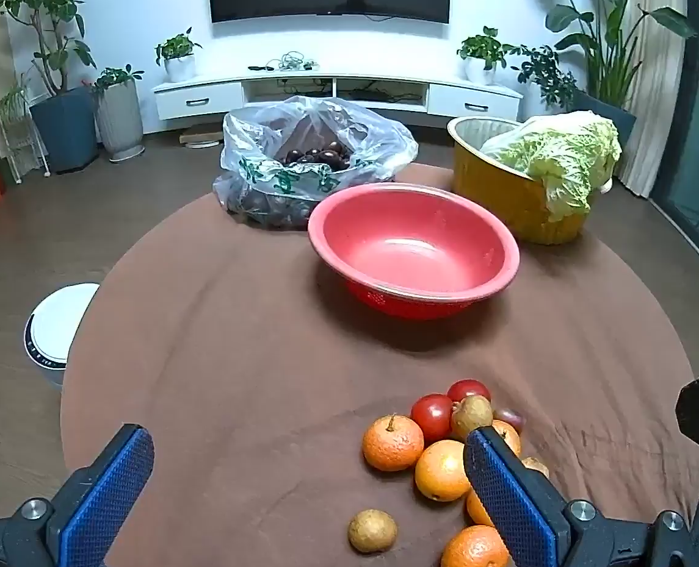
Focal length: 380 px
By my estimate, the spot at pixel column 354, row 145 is 500mm from the camera.
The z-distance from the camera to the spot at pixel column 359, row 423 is 249mm.
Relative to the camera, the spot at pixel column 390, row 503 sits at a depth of 205mm.
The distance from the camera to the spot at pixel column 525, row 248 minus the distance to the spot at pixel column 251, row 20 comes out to -1318mm.
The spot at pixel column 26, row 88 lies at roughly 1548mm from the camera.
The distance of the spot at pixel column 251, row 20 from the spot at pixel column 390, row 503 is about 2366mm.
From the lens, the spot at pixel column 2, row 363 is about 809mm away.
